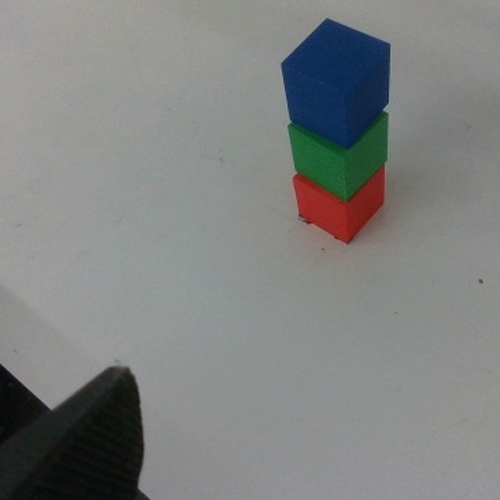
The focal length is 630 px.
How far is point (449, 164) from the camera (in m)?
0.523
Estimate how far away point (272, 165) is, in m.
0.536
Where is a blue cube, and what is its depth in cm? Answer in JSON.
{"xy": [338, 64], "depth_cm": 37.6}
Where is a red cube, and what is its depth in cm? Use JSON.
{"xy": [338, 215], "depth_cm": 46.4}
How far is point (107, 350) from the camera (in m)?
0.451
